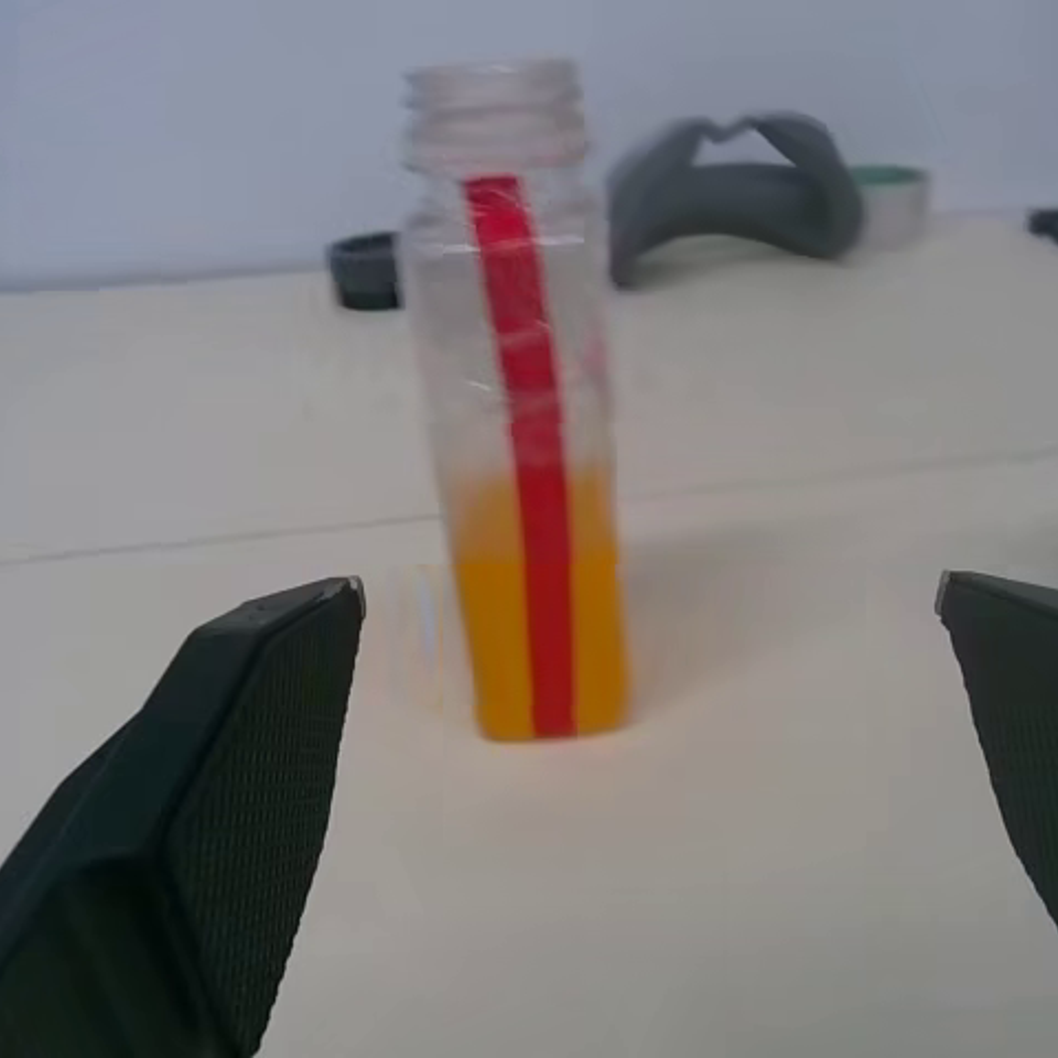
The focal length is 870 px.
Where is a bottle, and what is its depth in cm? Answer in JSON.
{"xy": [503, 241], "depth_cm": 16.6}
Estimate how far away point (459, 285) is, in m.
0.17
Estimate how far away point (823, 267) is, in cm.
56.6
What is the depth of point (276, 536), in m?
0.31
